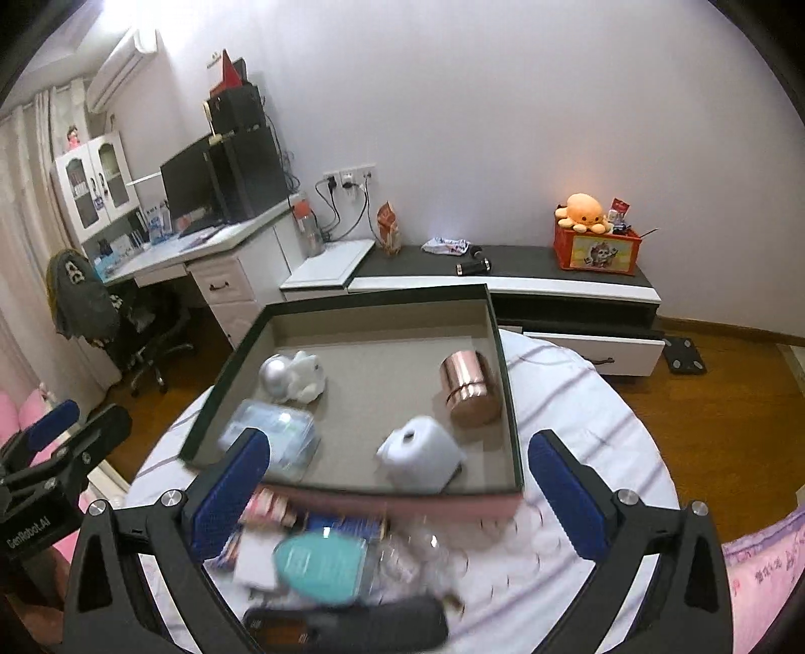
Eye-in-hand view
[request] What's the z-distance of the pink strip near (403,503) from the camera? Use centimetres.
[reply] Approximately 18.3 cm
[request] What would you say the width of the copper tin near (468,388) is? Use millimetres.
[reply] Approximately 42 mm
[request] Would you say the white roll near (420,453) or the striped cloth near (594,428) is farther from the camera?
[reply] The striped cloth
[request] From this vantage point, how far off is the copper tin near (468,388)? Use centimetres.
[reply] Approximately 24.6 cm
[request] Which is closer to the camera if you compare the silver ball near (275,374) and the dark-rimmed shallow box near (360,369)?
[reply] The silver ball
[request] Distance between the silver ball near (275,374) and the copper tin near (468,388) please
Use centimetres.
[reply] Approximately 18.8 cm
